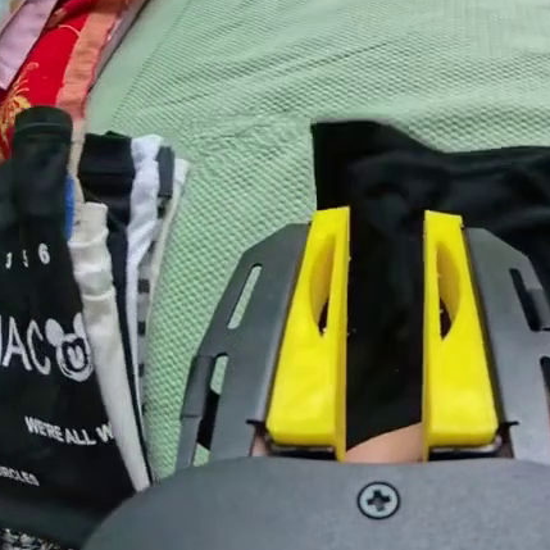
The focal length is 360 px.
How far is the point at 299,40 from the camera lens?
1.216ft

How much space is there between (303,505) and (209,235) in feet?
0.979

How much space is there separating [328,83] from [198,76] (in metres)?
0.192

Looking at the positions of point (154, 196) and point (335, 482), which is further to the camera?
point (154, 196)

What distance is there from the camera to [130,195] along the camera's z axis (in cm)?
30.8

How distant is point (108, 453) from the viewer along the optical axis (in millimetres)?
257

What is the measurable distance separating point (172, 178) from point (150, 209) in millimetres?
49

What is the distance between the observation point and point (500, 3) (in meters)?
0.285

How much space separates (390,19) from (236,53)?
19.7 centimetres

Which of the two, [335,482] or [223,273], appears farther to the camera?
[223,273]

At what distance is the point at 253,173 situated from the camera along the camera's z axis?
33.3 centimetres

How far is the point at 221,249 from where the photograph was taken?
324mm

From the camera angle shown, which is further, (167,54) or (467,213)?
(167,54)

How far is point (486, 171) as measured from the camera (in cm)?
22.7

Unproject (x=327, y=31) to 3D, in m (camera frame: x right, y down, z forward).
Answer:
(0.045, -0.283, 0.358)

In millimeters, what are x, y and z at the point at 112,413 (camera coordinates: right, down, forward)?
(-132, 107, 268)

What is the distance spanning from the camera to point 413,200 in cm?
24.8

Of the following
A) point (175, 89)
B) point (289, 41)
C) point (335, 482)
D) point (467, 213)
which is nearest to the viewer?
point (335, 482)

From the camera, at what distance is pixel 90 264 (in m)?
0.254

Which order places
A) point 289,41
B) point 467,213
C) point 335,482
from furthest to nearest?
1. point 289,41
2. point 467,213
3. point 335,482

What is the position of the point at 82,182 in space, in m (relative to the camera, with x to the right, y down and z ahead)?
(-0.161, -0.068, 0.276)

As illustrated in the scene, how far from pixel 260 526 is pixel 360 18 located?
461mm

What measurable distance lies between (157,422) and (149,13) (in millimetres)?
658
